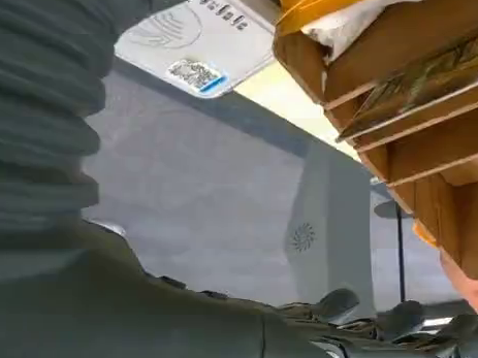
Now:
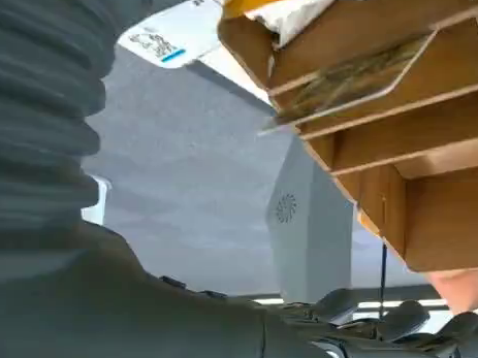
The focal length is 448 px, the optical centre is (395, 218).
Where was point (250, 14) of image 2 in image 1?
[305, 29]
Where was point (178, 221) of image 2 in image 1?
[194, 261]
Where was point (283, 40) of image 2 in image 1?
[336, 53]
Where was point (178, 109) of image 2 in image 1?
[189, 150]
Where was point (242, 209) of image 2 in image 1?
[256, 244]
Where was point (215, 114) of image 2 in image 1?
[225, 151]
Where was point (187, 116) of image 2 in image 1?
[198, 156]
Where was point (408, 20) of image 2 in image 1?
[471, 16]
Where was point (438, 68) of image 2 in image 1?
out of view
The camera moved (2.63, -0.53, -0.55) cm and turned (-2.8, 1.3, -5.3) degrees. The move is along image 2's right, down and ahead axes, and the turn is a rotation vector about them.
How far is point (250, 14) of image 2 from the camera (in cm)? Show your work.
Same point in image 1: (305, 29)
Lens distortion: small
With the camera's turn undone = (305, 29) rotated by (2.8, -1.3, 5.3) degrees = (312, -7)
Disparity in x = 312 - 250 = 62 px
Pixels from centre = 312 - 395 = -83 px
Depth = (focal length * move right - pixels from centre * move ahead) / disparity = (448 * 2.63 - (-83) * (-0.55)) / 62 = (1178.24 - 45.65) / 62 = 1132.59 / 62 = 18.3 cm
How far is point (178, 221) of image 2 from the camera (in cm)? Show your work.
Same point in image 1: (194, 261)
Lens distortion: small
With the camera's turn undone = (194, 261) rotated by (2.8, -1.3, 5.3) degrees = (180, 220)
Disparity in x = 180 - 178 = 2 px, too small to triangulate
Depth ~ 337.2 cm
